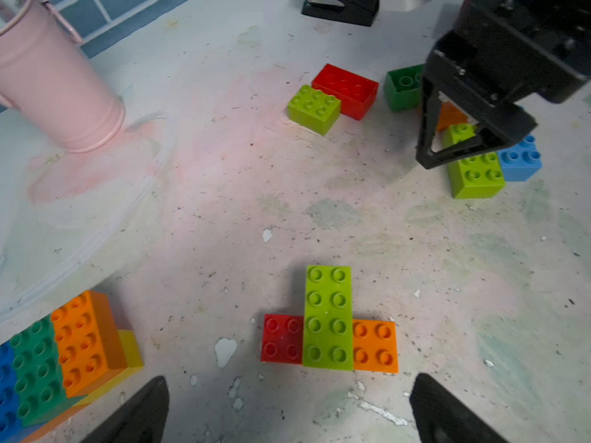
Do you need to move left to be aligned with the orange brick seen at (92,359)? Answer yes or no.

Yes.

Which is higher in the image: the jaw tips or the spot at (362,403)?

In the image, the jaw tips appear higher than the spot at (362,403).

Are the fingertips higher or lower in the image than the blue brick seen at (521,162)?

In the image, the fingertips appear lower than the blue brick seen at (521,162).

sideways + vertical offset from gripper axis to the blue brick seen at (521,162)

The gripper should go 19cm to the right and 5cm up.

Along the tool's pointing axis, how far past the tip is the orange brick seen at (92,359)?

6cm ahead.

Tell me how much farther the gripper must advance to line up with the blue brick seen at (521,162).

Approximately 15cm.

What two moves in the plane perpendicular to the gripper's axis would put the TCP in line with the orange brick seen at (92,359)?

You'd move 14cm to the left and 6cm down.

